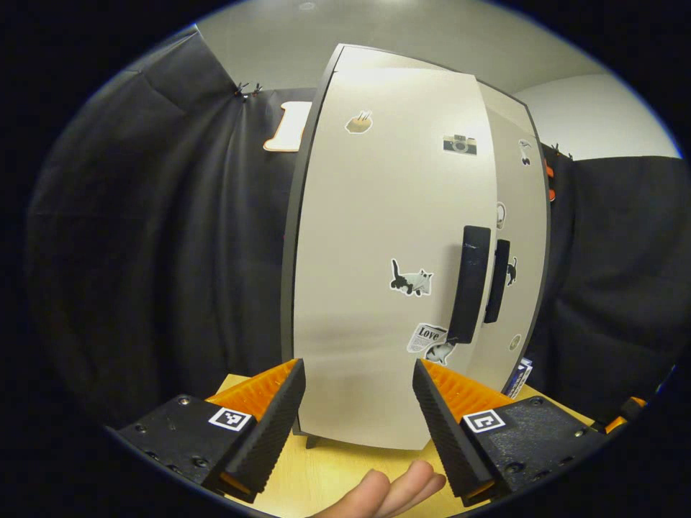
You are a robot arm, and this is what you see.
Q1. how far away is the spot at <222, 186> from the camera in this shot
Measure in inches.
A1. About 25.8 in

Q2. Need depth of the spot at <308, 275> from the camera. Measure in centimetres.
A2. About 23.1 cm

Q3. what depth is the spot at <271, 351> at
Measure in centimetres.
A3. About 76.6 cm

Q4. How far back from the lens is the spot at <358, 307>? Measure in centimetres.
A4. About 23.4 cm

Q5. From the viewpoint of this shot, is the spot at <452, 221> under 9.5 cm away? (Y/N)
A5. N

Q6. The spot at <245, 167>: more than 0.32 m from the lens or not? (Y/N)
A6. Y

